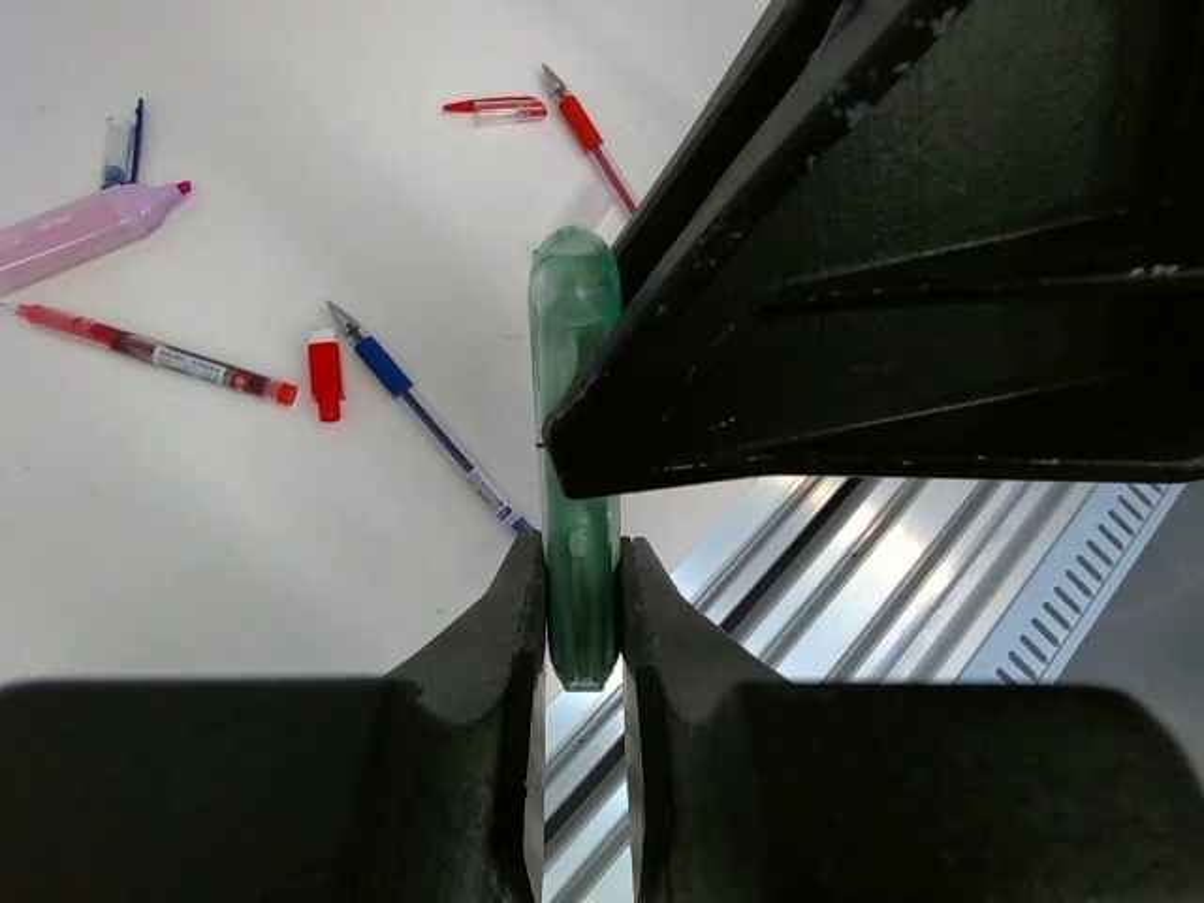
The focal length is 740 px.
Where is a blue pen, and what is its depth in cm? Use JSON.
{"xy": [427, 418], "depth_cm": 32.4}
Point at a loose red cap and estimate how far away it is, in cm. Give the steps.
Pixel: (326, 377)
Edge pixels: (319, 329), (333, 422)
Size in pixels = sqrt((333 - 319)^2 + (422 - 329)^2) = 94 px
True size: about 4.2 cm
Distance from the camera = focal length * true size / size in pixels = 740 * 4.2 / 94 = 33.1 cm
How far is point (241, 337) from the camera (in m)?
0.320
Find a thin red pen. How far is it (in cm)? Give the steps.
Pixel: (151, 352)
Edge pixels: (18, 309), (295, 398)
Size in pixels = sqrt((295 - 18)^2 + (398 - 309)^2) = 291 px
True size: about 11.8 cm
Distance from the camera = focal length * true size / size in pixels = 740 * 11.8 / 291 = 30.0 cm
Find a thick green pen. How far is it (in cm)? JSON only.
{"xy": [570, 339], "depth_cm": 10.0}
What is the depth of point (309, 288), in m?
0.331
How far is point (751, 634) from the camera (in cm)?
33.2
